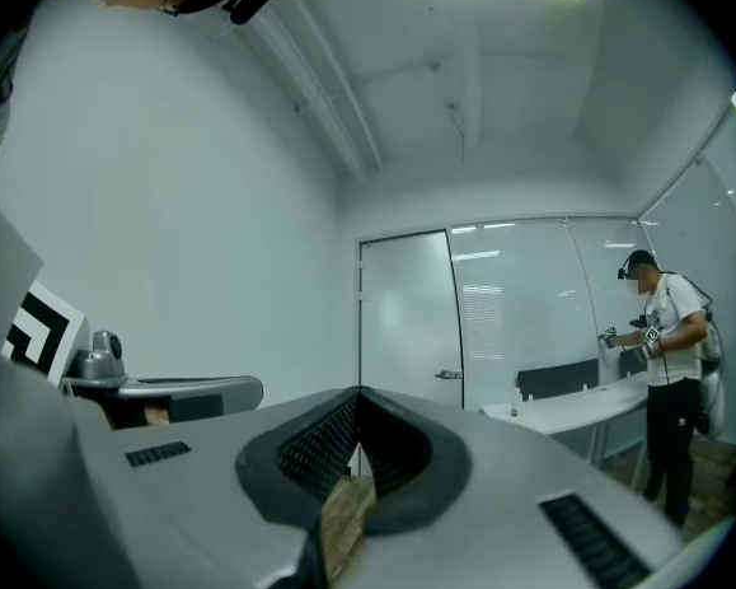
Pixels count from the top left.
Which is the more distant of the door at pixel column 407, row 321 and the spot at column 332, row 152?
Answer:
spot at column 332, row 152
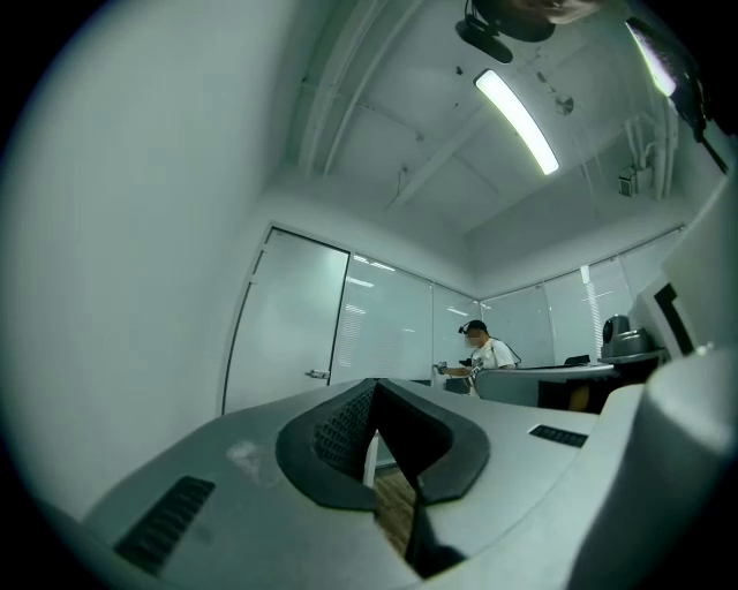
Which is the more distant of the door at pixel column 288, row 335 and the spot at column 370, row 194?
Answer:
spot at column 370, row 194
